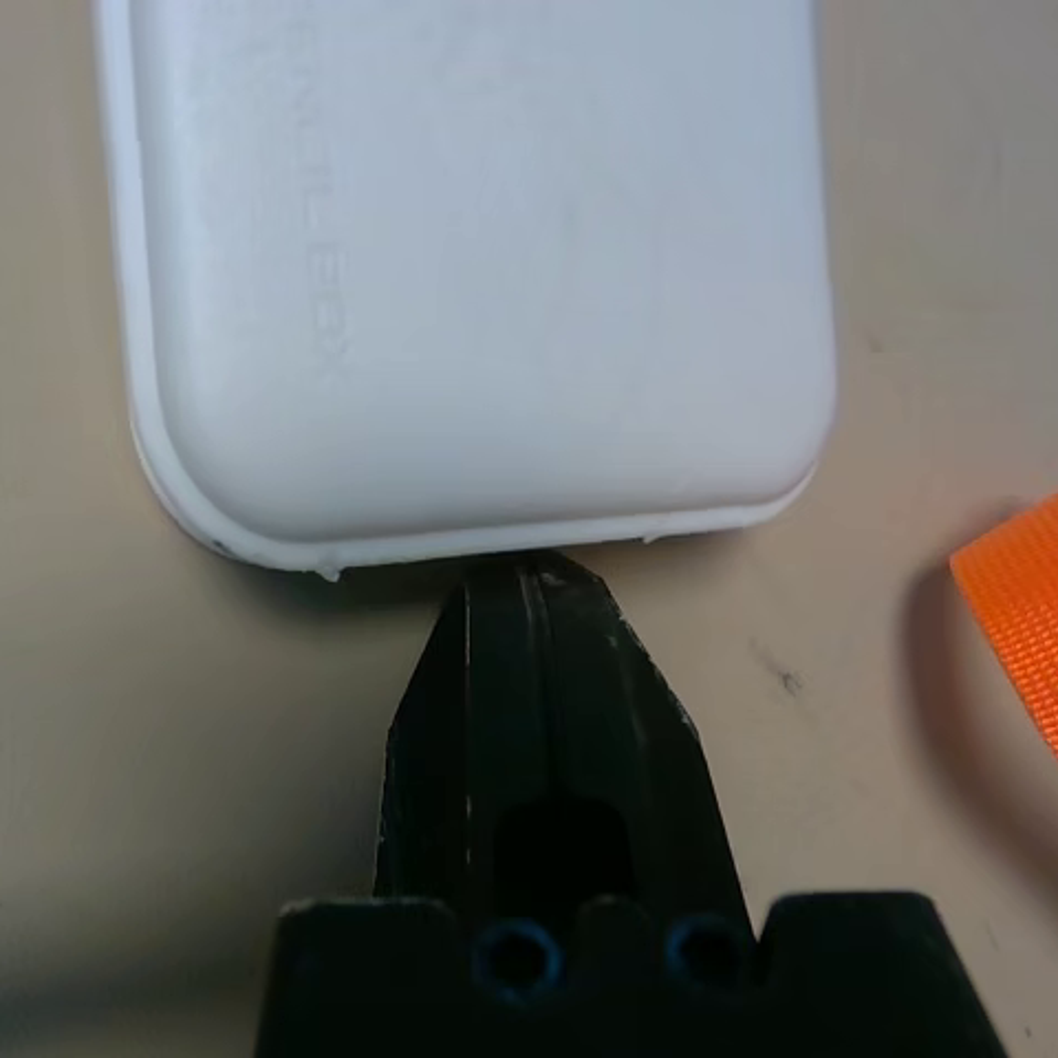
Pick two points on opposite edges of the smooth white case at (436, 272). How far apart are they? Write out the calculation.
Real size ≈ 8.6 cm
Edges: (121, 293), (825, 248)
Size in pixels = √((825 - 121)² + (293 - 248)²) = 705 px
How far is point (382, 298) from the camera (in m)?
0.091
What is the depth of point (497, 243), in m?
0.095
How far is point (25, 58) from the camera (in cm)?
11.1
